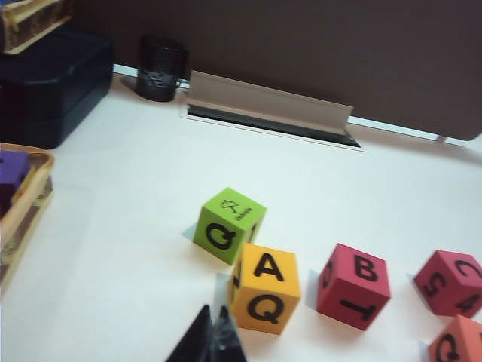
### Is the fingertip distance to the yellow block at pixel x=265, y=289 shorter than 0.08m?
nope

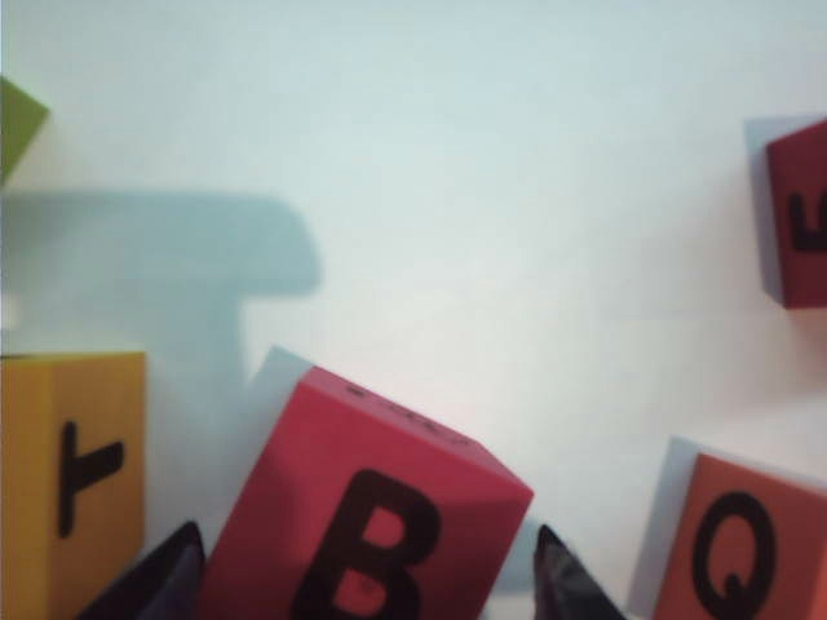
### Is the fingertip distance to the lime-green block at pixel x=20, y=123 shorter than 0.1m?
nope

